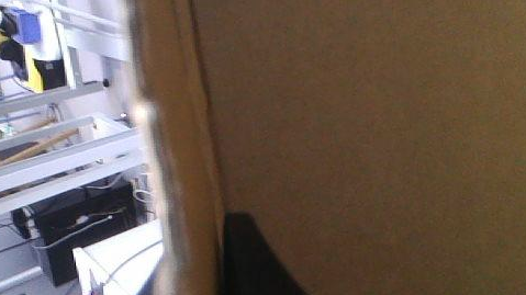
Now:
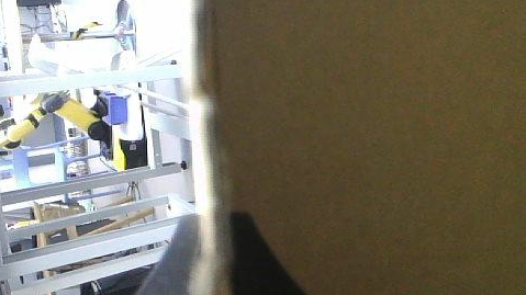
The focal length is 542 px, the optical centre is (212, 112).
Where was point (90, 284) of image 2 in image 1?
[21, 210]
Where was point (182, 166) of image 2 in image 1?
[105, 84]
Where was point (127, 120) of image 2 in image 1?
[41, 38]
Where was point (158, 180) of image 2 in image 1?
[80, 100]
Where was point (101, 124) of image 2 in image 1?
[11, 43]
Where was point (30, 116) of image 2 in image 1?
out of view
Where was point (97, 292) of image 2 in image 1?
[29, 216]
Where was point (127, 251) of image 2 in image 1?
[56, 175]
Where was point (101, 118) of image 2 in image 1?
[10, 37]
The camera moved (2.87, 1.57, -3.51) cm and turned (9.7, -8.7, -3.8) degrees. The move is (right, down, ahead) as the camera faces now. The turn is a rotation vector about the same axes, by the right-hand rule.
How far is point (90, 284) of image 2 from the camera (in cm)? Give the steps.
Same point in image 1: (21, 210)
Lens distortion: small
Without the rotation = (21, 210) rotated by (-9.7, 8.7, 3.8) degrees = (94, 292)
Shift in y = 292 - 284 = 8 px, too small to triangulate
Estimated depth: about 277.6 cm
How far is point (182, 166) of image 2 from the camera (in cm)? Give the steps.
Same point in image 1: (105, 84)
Lens distortion: small
Without the rotation = (105, 84) rotated by (-9.7, 8.7, 3.8) degrees = (187, 172)
Shift in y = 172 - 166 = 6 px, too small to triangulate
Estimated depth: about 346.0 cm
